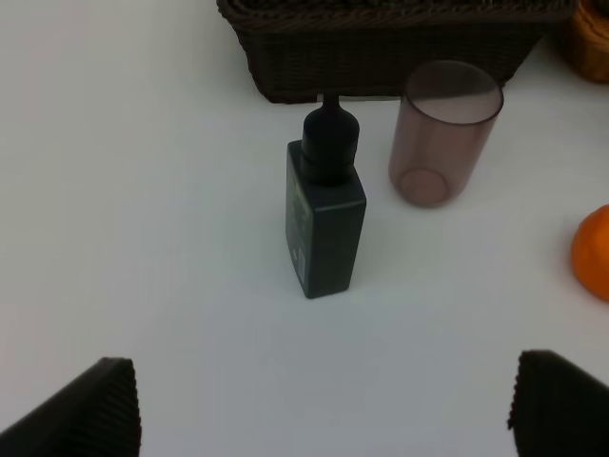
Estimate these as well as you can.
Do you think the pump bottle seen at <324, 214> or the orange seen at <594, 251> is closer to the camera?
The pump bottle

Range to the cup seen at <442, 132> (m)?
About 0.390 meters

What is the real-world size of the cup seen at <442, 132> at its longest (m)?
About 0.112 meters

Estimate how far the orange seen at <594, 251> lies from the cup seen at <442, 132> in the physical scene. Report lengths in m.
About 0.134 meters

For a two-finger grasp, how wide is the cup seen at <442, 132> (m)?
About 0.065 meters

